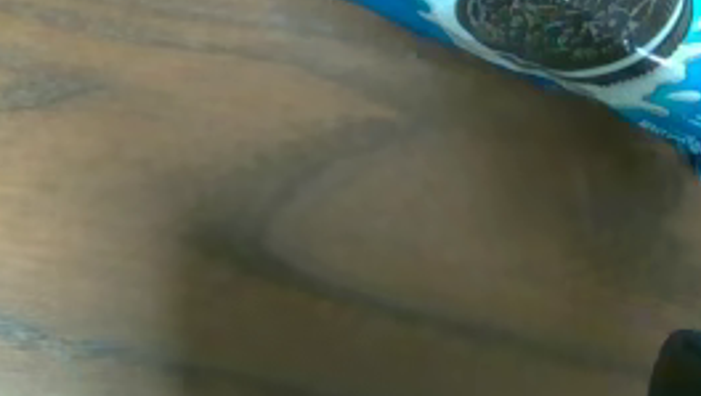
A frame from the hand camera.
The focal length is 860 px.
For this image, determine the depth of the surface at (625,216).
Answer:
223 millimetres
For this image, determine the depth of the surface at (487,275).
Answer:
214 millimetres
For this image, determine the depth of the surface at (633,330).
Answer:
216 millimetres
For this image, determine the depth of the surface at (381,211).
Answer:
215 millimetres
